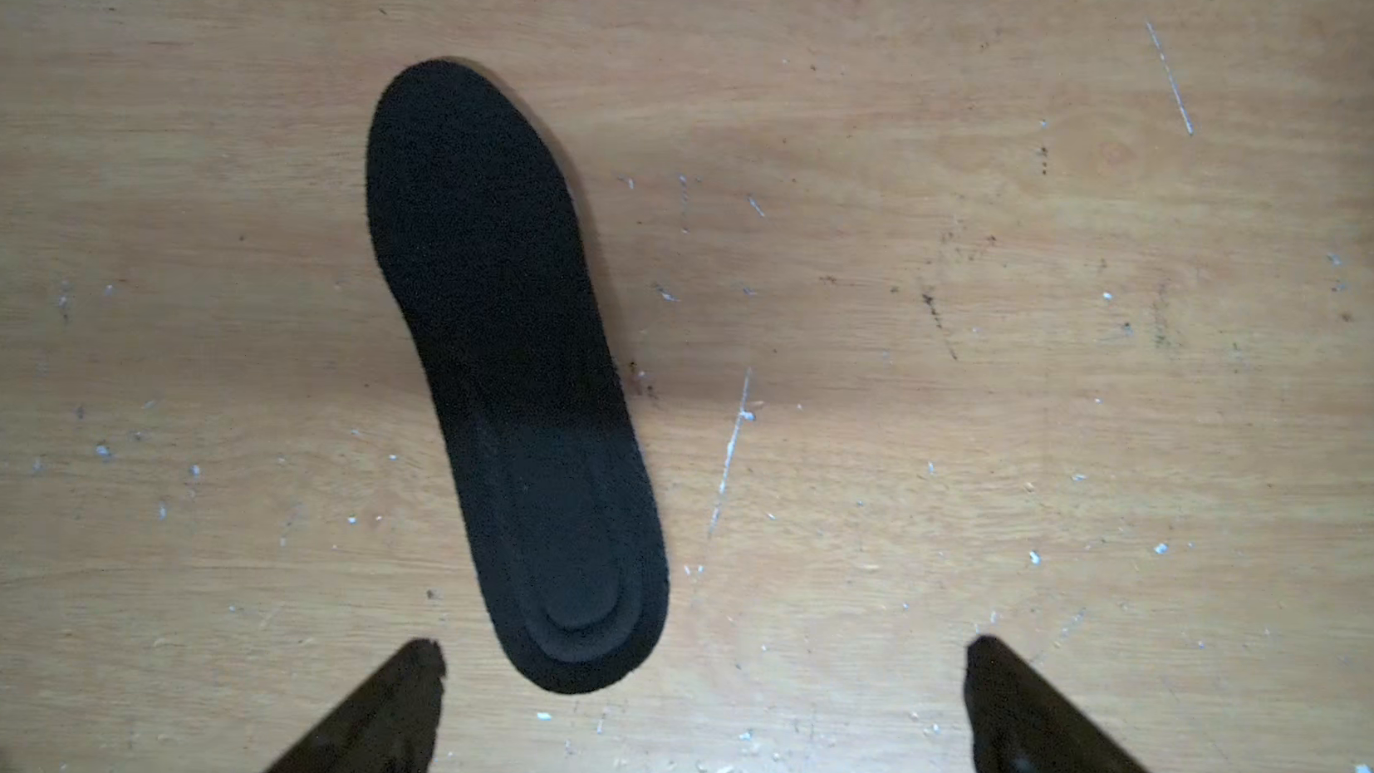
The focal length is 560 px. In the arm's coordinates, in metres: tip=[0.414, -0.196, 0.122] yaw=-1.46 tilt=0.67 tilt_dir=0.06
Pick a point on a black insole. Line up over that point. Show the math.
Black insole: at (510, 380)
Going straight down, the gripper lands at: (676, 558)
Error right in the picture ~ -0.063 m
Error up in the picture ~ 0.061 m
Picture right, in the arm's axes = (cos(yaw), sin(yaw)) = (cos(-1.46), sin(-1.46)) = (0.111, -0.994)
Picture up, in the arm's axes = (-sin(yaw), cos(yaw)) = (0.994, 0.111)
Move = error right * picture right + error up * picture up = -0.063 * (0.111, -0.994) + 0.061 * (0.994, 0.111) = (0.054, 0.069) m
Goal = tip + move = (0.414, -0.196) + (0.054, 0.069) = (0.468, -0.127) m
Length of the move = sqrt(0.054**2 + 0.069**2) = 0.088 m
Lined up before moving (within 0.02 m)? 0.088 >= 0.02, so no
